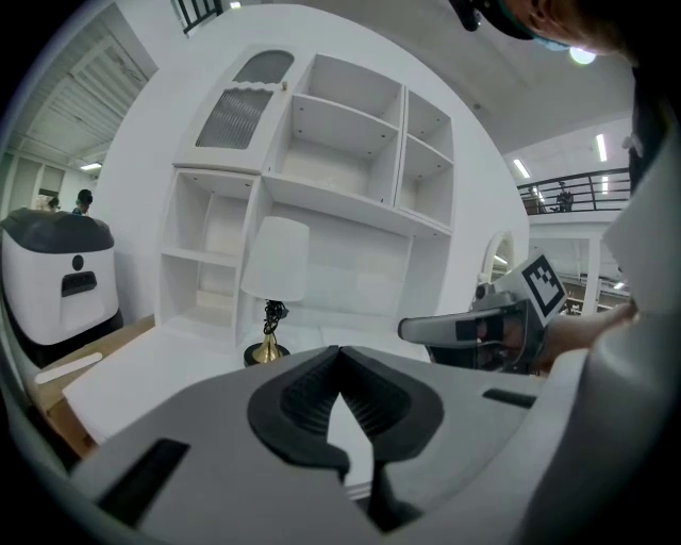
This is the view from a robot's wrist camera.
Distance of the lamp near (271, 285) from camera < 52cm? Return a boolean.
True
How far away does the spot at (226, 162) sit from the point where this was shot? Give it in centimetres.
33.0
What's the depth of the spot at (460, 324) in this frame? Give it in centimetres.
13.2
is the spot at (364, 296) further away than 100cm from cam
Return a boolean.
False
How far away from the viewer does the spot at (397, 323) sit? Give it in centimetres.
80.2
